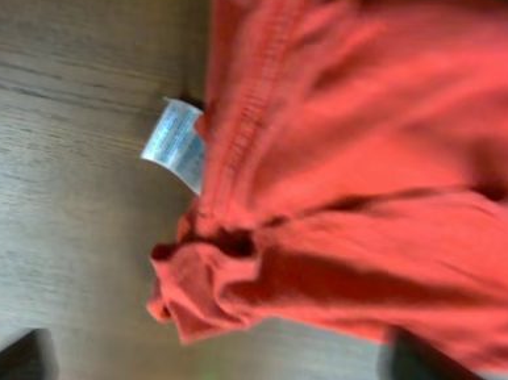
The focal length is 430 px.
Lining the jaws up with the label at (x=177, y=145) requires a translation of 21 mm left and 2 mm up.
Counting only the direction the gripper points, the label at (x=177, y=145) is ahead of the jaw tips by 131 mm.
